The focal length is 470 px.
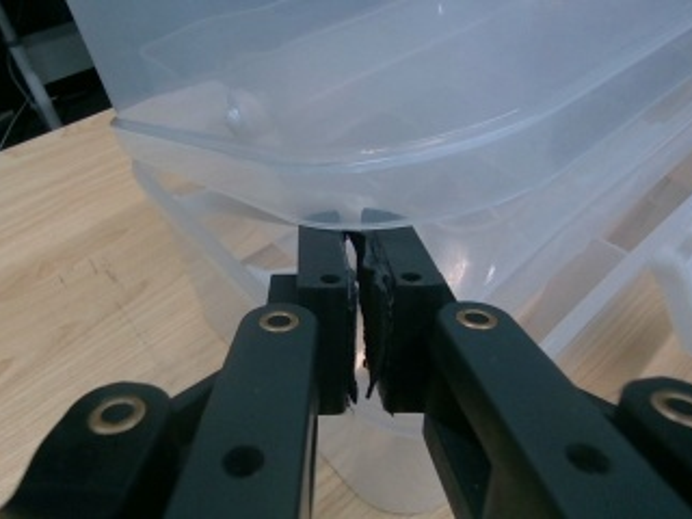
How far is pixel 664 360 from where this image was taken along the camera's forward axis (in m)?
0.248

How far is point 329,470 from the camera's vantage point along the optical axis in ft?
0.687

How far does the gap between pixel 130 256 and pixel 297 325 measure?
0.261 m

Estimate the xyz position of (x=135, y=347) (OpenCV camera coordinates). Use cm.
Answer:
(-11.7, 4.8, 25.1)

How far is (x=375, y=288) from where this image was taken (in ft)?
0.309

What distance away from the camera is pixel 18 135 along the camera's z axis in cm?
162.0

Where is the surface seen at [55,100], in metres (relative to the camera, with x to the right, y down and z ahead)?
(-1.160, -0.634, 1.780)

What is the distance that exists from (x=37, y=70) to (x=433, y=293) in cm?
172.7

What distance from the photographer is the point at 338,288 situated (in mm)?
86

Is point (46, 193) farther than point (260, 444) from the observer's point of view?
Yes

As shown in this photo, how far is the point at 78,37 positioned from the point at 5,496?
5.335 feet

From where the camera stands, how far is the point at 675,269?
6.96 inches

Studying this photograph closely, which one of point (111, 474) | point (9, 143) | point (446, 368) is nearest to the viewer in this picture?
point (111, 474)

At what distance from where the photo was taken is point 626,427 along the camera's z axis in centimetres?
6.5

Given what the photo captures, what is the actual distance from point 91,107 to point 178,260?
182.4cm

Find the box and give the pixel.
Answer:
[422, 107]

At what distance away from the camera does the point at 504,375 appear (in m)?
0.069

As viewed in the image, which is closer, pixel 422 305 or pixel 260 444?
pixel 260 444
